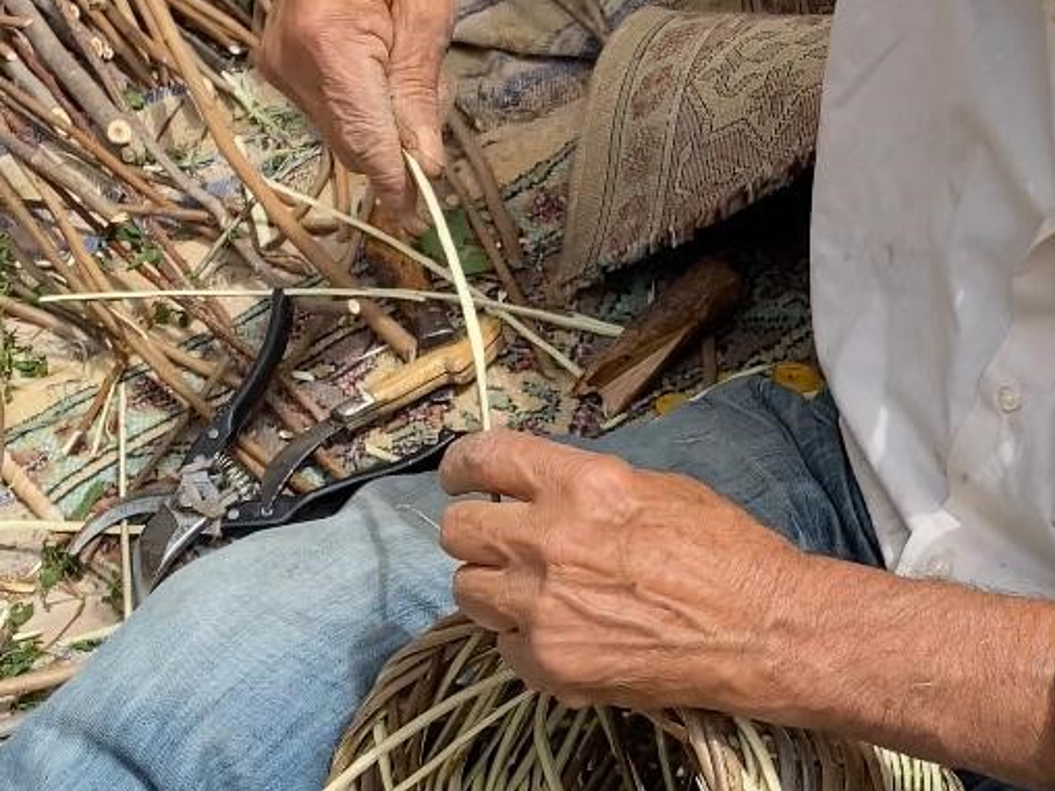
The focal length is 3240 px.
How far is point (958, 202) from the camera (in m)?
1.207
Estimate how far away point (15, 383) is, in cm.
163.0
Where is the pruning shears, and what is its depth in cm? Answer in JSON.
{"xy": [268, 497], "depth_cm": 143.2}
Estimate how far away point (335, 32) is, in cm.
121.0
